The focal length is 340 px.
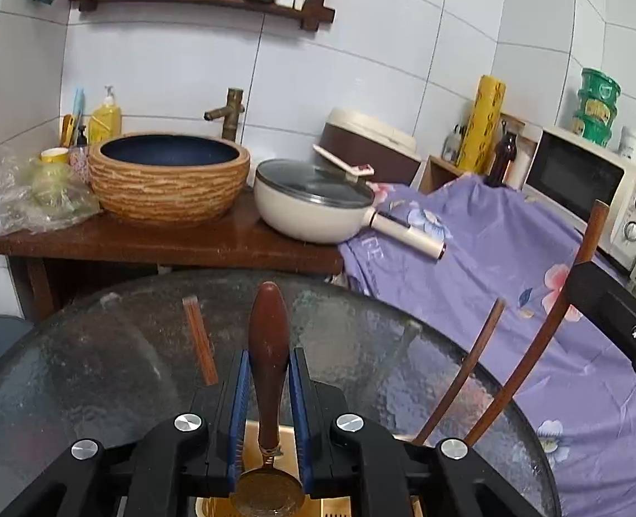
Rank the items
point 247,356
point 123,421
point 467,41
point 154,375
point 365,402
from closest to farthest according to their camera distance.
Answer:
point 247,356, point 123,421, point 154,375, point 365,402, point 467,41

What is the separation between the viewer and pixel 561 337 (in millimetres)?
620

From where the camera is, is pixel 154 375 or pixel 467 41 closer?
pixel 154 375

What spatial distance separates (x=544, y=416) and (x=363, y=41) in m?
1.109

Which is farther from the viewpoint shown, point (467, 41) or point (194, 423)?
point (467, 41)

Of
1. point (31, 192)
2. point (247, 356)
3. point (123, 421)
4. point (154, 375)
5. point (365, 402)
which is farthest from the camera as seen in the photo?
point (31, 192)

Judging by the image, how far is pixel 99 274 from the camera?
709 millimetres

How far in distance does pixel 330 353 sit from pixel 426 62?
1051 millimetres

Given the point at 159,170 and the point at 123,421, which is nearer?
the point at 123,421

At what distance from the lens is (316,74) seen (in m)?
0.951

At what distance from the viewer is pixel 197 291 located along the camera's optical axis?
0.529 metres

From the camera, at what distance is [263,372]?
0.113 m

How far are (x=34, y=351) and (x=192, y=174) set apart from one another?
41.7 cm

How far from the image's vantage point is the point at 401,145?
93.0 cm

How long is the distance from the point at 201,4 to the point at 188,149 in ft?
1.462

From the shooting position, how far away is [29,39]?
445 millimetres

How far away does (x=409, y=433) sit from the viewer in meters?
0.385

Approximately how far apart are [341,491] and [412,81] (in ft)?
4.029

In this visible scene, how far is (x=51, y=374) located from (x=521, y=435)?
0.663 m

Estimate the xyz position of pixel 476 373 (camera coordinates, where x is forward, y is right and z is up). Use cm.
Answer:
(51.2, 27.4, -18.9)

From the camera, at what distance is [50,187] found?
54.8cm

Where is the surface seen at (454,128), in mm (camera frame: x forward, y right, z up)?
(1177, 538, 495)

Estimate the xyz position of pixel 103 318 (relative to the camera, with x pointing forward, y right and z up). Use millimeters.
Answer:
(412, -304, -86)
